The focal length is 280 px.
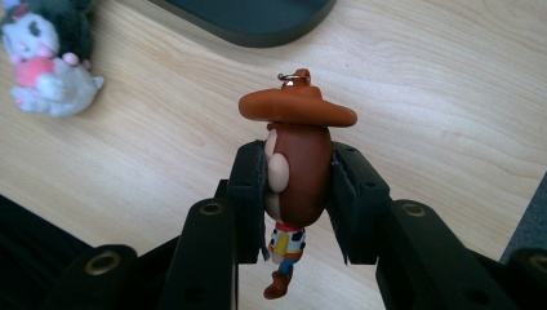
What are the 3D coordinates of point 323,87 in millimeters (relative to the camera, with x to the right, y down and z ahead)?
(45, -60, 251)

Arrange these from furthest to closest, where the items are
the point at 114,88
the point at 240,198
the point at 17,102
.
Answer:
the point at 114,88 → the point at 17,102 → the point at 240,198

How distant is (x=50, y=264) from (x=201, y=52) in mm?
252

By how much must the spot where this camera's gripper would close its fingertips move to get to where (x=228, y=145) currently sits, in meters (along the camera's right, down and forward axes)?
(-0.049, -0.015, 0.144)

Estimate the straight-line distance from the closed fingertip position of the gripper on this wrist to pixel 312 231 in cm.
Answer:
15.3

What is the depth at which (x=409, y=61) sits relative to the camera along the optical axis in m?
0.25

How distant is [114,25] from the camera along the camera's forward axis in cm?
26.6

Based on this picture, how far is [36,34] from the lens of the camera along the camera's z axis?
0.717ft

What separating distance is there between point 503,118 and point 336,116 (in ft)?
0.79

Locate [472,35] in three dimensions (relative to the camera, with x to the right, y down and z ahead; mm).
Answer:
(175, -104, 244)

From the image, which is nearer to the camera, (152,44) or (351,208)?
(351,208)

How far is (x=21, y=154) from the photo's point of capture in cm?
26.9

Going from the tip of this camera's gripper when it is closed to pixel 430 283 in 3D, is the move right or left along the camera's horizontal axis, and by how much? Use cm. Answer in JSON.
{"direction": "right", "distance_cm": 1.9}

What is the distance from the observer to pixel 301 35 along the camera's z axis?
248 mm

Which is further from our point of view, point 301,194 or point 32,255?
point 32,255

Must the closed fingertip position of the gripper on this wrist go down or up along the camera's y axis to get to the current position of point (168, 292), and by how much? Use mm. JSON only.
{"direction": "down", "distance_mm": 17}

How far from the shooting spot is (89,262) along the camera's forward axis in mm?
57

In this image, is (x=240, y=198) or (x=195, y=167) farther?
(x=195, y=167)

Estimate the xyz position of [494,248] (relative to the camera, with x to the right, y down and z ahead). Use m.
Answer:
(0.192, 0.081, 0.241)

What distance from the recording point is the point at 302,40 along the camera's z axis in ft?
0.83

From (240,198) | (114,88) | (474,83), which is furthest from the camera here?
(114,88)

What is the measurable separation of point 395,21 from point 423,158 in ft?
0.41

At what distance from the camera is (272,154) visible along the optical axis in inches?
3.63

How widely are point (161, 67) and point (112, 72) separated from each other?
0.159ft

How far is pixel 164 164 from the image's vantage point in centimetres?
26.0

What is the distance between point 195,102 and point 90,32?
0.406 feet

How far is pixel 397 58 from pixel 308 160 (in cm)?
20.6
